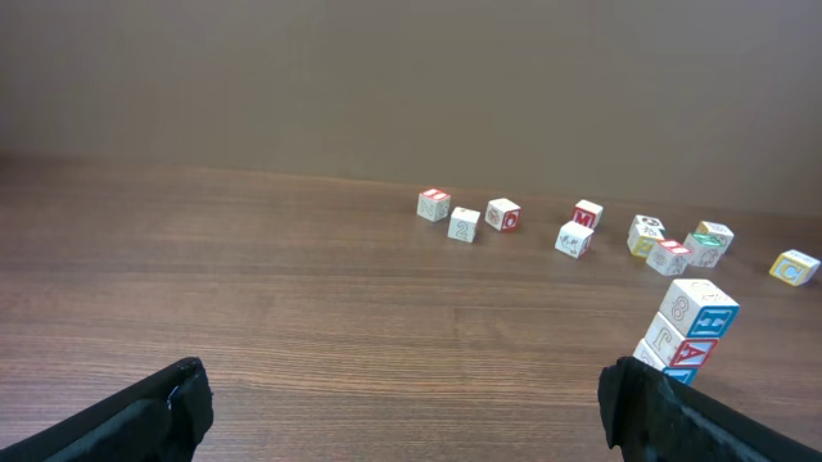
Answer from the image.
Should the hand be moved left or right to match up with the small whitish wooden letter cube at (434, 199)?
right
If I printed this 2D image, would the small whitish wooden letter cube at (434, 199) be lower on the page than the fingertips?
no
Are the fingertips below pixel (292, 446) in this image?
no
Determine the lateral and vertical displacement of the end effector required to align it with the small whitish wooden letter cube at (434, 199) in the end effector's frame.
right by 0.027 m; down by 0.122 m
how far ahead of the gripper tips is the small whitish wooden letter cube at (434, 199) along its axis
roughly 0.418 m
